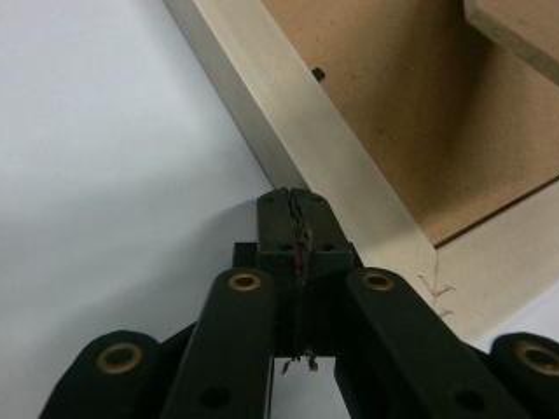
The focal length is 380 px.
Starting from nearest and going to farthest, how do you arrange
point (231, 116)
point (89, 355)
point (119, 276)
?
point (89, 355) → point (119, 276) → point (231, 116)

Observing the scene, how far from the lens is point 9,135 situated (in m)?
0.109

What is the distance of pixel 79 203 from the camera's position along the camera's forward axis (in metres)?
0.108

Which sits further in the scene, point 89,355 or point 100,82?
point 100,82

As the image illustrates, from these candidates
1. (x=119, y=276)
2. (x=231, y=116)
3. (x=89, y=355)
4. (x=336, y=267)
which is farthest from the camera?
(x=231, y=116)

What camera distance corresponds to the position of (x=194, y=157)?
0.410 feet

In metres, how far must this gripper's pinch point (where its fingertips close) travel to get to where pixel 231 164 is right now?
0.022

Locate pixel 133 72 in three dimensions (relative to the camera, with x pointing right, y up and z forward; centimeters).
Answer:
(-5.1, 4.8, 12.9)

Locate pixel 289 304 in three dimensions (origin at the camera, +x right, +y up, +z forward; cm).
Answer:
(0.2, -2.0, 8.1)

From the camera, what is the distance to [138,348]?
0.059m

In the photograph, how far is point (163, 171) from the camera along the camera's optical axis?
0.392 feet

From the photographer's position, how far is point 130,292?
104 millimetres

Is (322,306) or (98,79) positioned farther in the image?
(98,79)

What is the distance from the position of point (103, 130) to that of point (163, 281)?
2.09 inches

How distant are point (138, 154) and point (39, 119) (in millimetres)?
33

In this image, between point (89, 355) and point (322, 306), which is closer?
point (89, 355)

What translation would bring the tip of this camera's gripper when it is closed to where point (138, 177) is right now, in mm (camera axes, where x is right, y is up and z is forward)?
(-41, 6, 8)

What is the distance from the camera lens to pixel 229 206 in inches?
4.84

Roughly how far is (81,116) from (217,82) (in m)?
0.048

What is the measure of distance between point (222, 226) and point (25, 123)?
6.9 cm

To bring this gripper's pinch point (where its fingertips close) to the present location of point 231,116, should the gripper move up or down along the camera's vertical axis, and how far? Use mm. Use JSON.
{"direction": "up", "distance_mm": 29}

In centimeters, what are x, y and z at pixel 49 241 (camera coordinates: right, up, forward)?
(-6.5, -0.9, 10.2)

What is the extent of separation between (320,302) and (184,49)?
108 millimetres

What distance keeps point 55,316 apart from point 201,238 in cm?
4.5

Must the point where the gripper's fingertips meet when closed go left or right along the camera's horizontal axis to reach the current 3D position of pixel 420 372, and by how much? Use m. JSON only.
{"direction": "right", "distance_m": 0.022}

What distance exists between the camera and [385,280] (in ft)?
0.252

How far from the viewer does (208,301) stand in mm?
68
